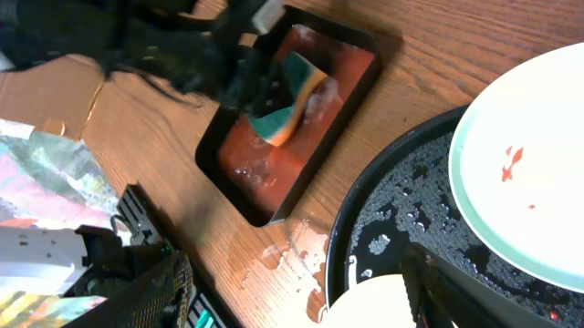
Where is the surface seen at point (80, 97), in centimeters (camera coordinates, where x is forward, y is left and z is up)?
(83.3, 59.2, 18.4)

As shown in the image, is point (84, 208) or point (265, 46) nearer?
point (265, 46)

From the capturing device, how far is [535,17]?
27.9 centimetres

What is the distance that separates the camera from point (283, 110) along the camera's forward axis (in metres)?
0.389

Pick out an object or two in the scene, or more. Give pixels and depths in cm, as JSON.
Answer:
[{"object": "back mint plate", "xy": [528, 164], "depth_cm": 24.8}, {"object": "rectangular red-brown tray", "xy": [351, 91], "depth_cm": 37.3}]

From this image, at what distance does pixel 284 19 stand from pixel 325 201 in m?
0.266

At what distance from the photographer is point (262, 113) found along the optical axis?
0.320m

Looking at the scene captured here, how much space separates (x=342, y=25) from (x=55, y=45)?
288 mm

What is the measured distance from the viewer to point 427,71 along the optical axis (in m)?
0.326

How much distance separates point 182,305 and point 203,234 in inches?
16.37

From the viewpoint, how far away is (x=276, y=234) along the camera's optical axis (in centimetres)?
40.1

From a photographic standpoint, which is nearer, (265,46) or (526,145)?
(526,145)

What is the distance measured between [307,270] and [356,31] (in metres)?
0.295

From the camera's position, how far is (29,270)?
12.28 inches

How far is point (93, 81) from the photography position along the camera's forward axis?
83.1 centimetres

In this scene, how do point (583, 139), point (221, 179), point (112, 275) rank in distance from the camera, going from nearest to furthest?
point (583, 139), point (112, 275), point (221, 179)

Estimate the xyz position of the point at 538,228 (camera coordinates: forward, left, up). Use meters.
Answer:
(0.243, -0.207, -0.054)

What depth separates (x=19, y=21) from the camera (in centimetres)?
17.5
